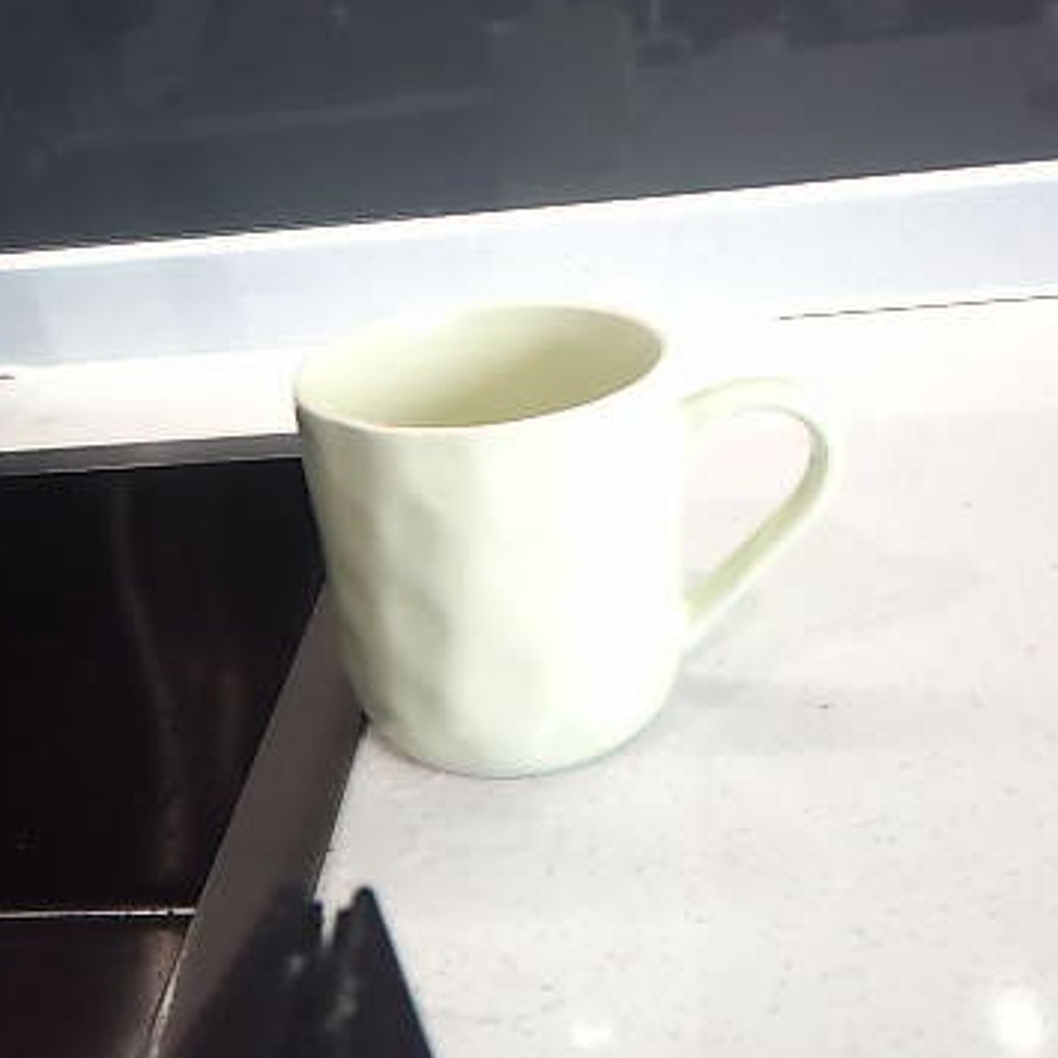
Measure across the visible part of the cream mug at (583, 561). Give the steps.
Real size ≈ 10.8 cm
Edges: (542, 305), (613, 745)
Size in the image = √((613 − 542)² + (745 − 305)²) = 446 px
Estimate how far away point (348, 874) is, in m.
0.293
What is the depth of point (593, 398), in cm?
33.1
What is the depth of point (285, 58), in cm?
60.2
